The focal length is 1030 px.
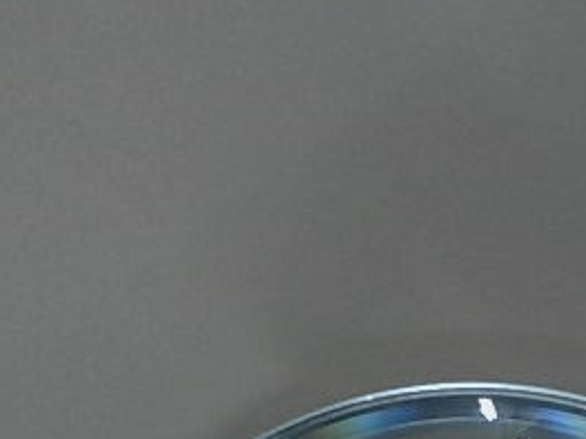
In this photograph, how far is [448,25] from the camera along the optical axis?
228 mm

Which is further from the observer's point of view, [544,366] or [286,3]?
[286,3]

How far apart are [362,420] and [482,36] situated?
3.43 inches

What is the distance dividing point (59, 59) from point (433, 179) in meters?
0.084

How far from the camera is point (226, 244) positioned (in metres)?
0.224

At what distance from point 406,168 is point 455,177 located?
1.1 cm

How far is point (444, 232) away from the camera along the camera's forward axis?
22.0 centimetres

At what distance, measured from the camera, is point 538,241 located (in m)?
0.217

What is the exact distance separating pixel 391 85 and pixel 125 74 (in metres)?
0.057

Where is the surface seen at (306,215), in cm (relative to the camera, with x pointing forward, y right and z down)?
(22.4, 0.3, -0.1)

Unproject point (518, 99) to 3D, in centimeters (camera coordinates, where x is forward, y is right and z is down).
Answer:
(22.3, 4.9, -2.6)

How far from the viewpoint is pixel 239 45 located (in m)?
0.233

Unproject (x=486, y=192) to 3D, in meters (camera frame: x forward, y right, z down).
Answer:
(0.220, 0.041, -0.006)

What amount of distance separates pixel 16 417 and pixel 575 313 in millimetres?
118

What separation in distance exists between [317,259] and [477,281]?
1.35 inches

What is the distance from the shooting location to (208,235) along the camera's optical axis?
0.225m

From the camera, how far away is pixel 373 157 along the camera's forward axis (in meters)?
0.224

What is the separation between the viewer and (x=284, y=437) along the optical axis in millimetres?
213

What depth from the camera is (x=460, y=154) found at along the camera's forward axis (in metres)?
0.222
